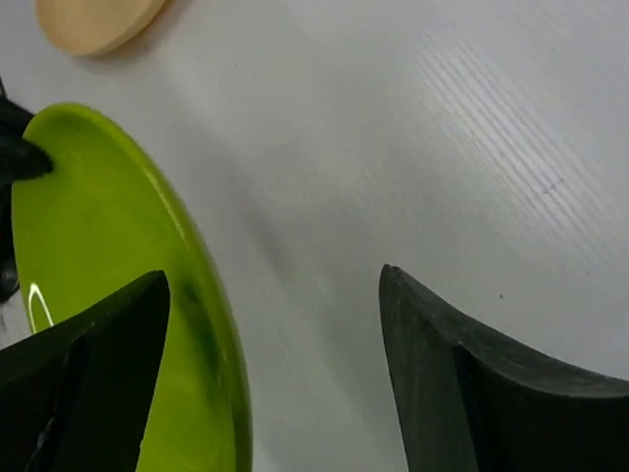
The distance from the camera to the spot at 76,86 exceeds that to the spot at 334,30 by 13.4 cm.
From the viewpoint of this photo, the spot at 142,85 is 43.0 cm away.
The spot at 47,340 has a depth from the camera of 9.1 cm.
In this image, the depth of the spot at 465,262 is roughly 28.7 cm.
